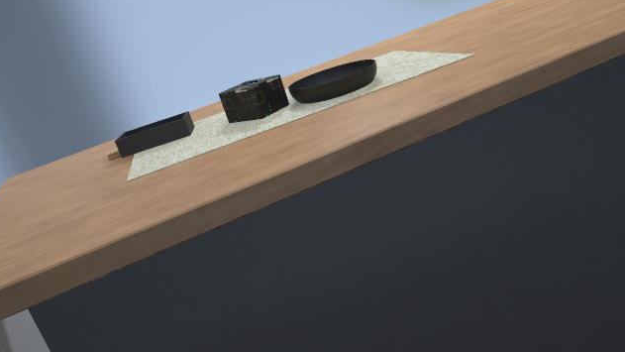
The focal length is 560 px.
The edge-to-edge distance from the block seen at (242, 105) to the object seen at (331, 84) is 0.6 cm.
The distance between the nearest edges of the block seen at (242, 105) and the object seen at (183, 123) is 6.3 cm.
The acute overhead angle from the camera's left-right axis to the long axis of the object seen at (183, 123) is 6°.
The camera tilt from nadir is 73°.
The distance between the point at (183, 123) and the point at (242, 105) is 10.3 cm.
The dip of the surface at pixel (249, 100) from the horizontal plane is 90°.
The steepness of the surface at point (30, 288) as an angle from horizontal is 90°.
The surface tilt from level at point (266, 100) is 90°.
